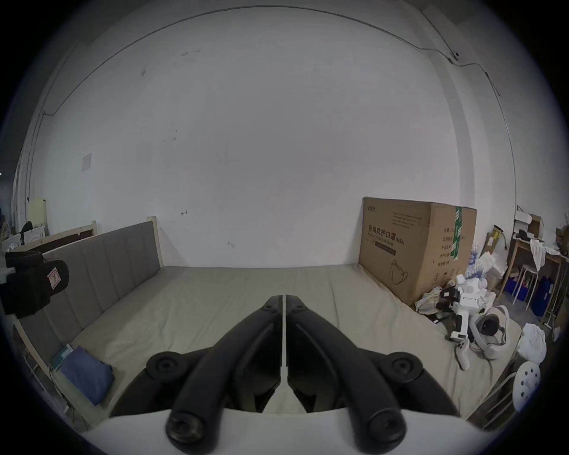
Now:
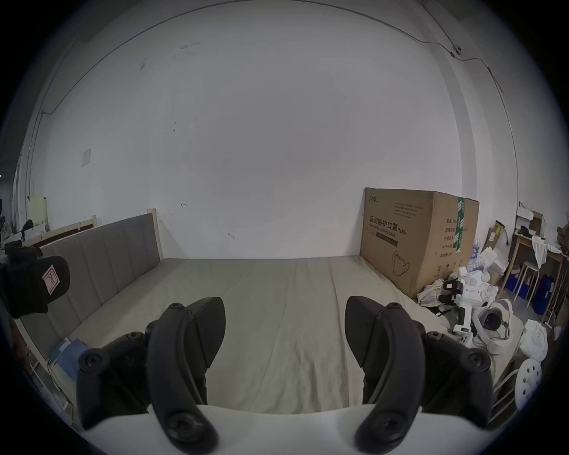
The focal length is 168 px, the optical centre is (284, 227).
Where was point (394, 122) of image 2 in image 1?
[392, 131]
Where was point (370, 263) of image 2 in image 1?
[369, 272]
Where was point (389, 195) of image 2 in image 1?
[388, 204]
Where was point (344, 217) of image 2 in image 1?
[343, 226]
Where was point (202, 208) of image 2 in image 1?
[203, 217]
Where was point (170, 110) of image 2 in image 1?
[171, 118]
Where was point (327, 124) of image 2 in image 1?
[326, 134]
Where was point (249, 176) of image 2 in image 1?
[250, 185]
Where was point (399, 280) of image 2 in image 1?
[397, 288]
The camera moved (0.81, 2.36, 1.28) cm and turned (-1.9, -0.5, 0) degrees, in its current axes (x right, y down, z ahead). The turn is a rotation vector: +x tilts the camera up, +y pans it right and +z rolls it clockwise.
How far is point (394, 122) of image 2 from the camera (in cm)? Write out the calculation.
Same point in image 1: (392, 131)
Lens distortion: too large to triangulate
Depth ≈ 93.9 cm
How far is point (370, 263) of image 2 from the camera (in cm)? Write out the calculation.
Same point in image 1: (369, 272)
Lens distortion: too large to triangulate
Depth ≈ 100.2 cm
